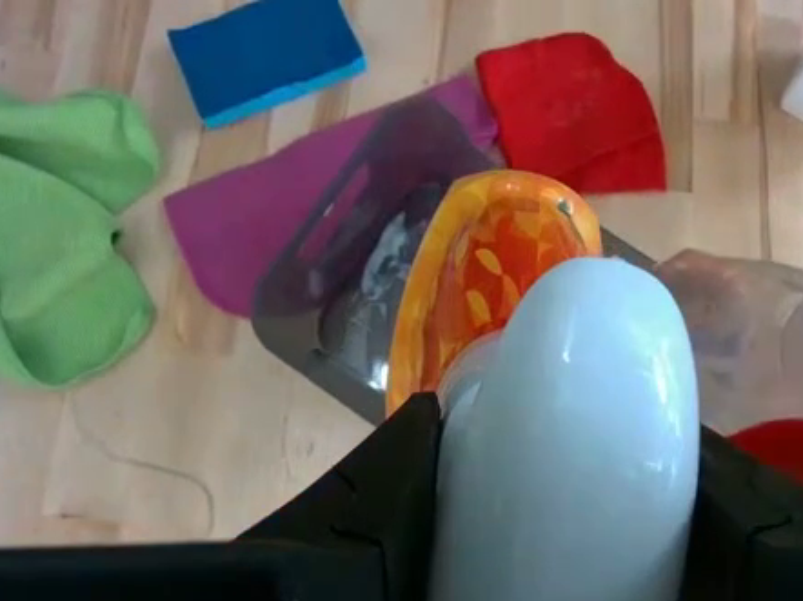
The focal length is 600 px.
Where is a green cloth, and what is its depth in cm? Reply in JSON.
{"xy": [24, 173], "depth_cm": 32.5}
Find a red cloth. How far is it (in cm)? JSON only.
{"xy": [565, 97], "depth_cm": 36.9}
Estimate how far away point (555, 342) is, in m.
0.074
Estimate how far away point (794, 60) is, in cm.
39.4
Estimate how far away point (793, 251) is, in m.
0.368
